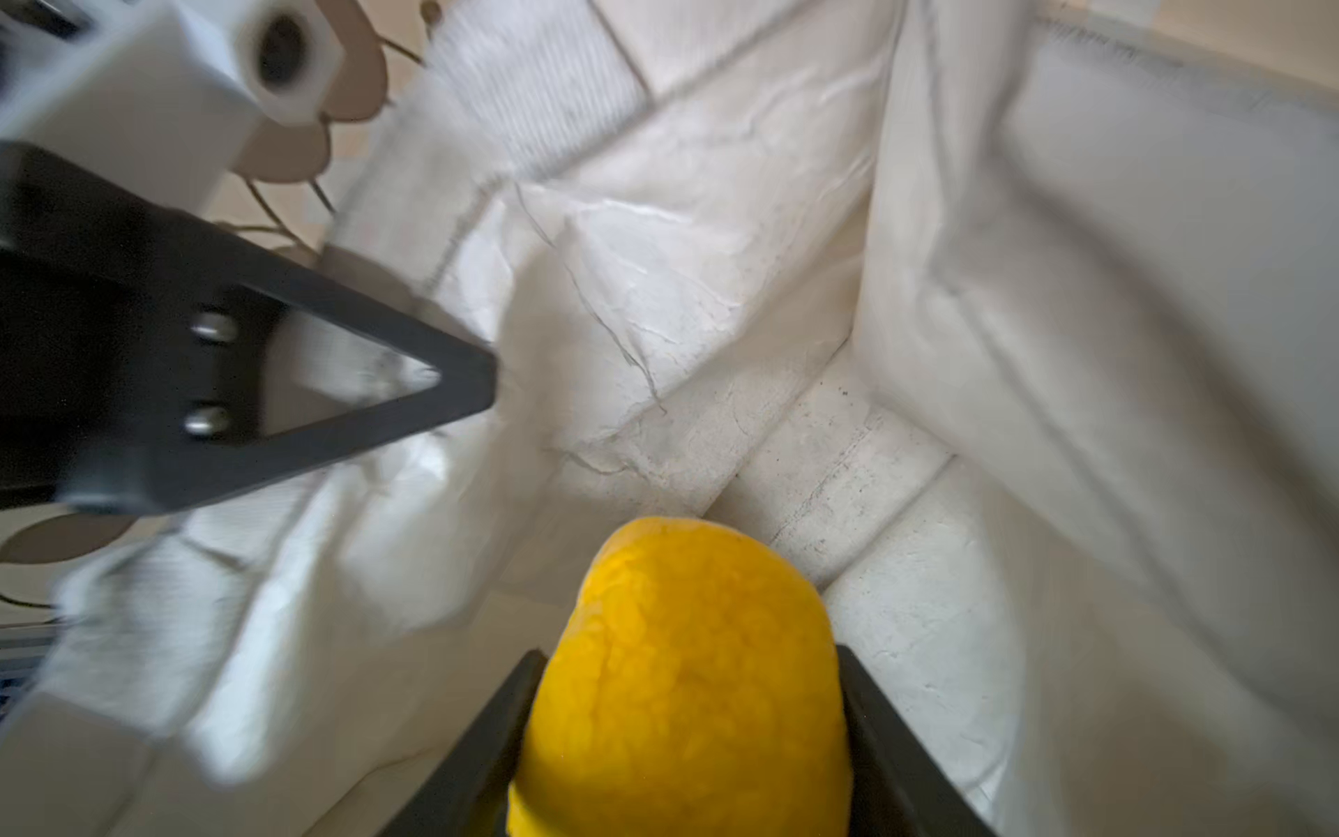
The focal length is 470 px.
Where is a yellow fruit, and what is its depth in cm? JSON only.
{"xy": [685, 734], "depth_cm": 6.4}
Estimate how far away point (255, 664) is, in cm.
12.4
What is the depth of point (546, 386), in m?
0.162
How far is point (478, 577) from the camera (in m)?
0.168
